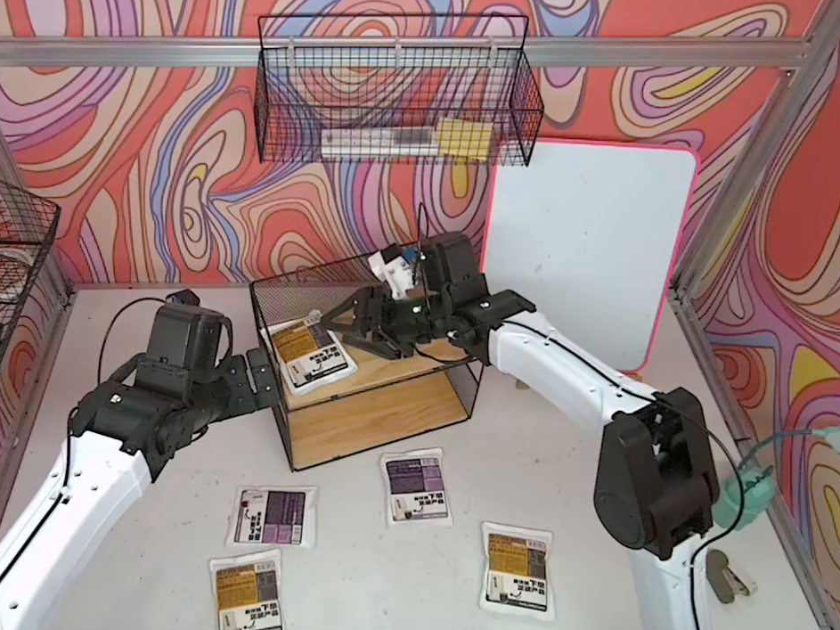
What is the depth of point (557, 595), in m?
0.862
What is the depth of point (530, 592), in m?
0.860
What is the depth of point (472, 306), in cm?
73.1
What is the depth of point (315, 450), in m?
0.997
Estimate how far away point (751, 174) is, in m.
1.047
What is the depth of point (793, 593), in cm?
87.4
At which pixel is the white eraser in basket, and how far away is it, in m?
(395, 140), 0.844 m
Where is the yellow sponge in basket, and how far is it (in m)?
(478, 137), 0.926 m
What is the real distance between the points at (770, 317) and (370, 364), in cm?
64.4
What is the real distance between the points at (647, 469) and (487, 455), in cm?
45.4
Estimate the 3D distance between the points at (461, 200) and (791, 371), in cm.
57.2
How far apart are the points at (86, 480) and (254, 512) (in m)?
0.467
